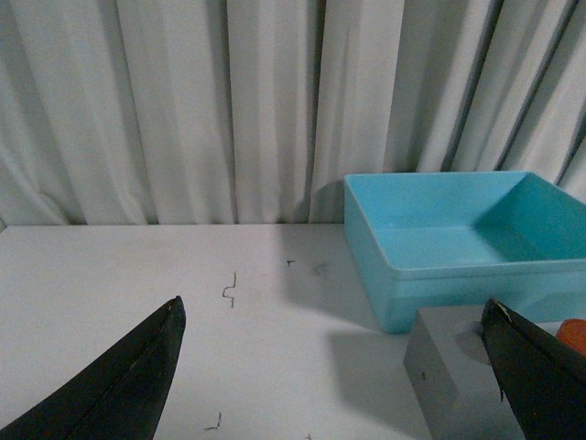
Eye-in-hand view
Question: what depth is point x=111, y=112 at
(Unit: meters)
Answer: 0.511 metres

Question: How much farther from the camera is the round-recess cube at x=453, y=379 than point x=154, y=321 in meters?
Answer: 0.197 metres

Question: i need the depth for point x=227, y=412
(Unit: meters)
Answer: 0.346 metres

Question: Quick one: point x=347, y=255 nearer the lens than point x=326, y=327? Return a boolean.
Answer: false

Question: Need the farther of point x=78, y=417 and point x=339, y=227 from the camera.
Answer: point x=339, y=227

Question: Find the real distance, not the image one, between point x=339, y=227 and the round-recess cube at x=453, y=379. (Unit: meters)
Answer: 0.363 metres

